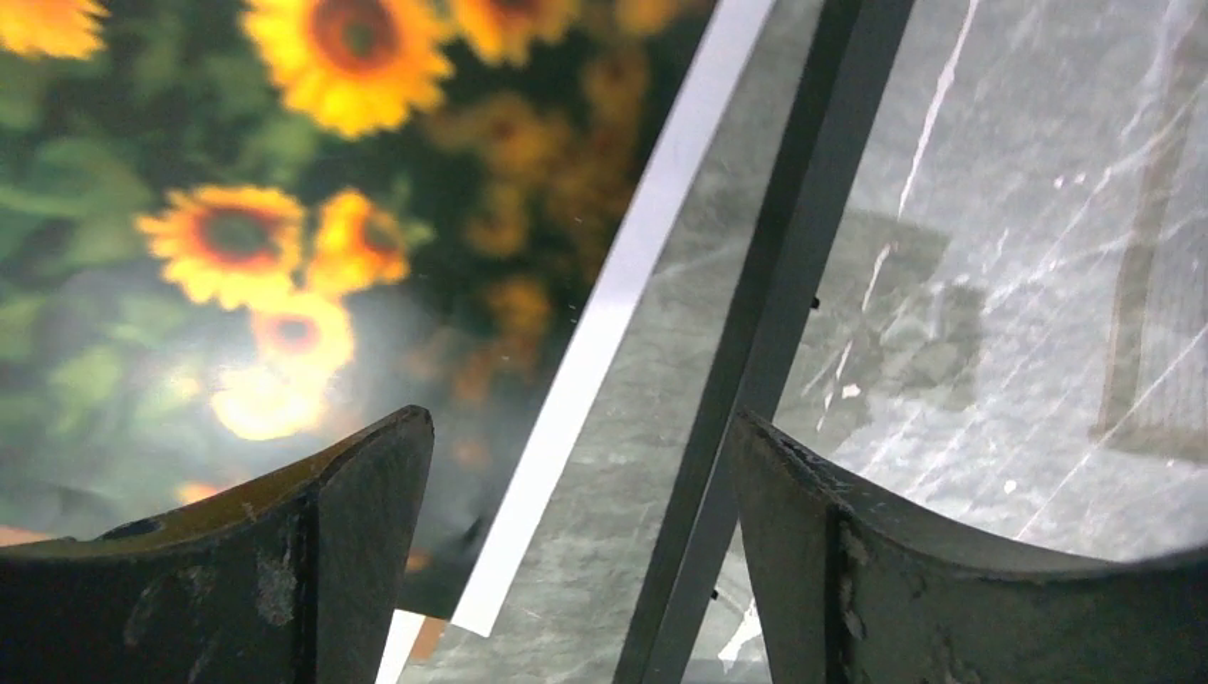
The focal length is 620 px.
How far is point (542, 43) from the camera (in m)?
0.197
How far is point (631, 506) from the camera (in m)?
0.261
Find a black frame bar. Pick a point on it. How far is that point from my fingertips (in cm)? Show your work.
Where the fingertips would meet: at (577, 418), depth ~ 14.9 cm
Black frame bar: at (836, 84), depth ~ 22.2 cm
Forward = object depth - fingertip depth = 22.2 - 14.9 = 7.3 cm
Right of the fingertips ~ 9.1 cm
Down from the fingertips ~ -11.2 cm
Distance = sqrt(forward**2 + right**2 + down**2) = sqrt(7.3**2 + 9.1**2 + (-11.2)**2) = 16.2 cm
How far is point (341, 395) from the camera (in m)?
0.219
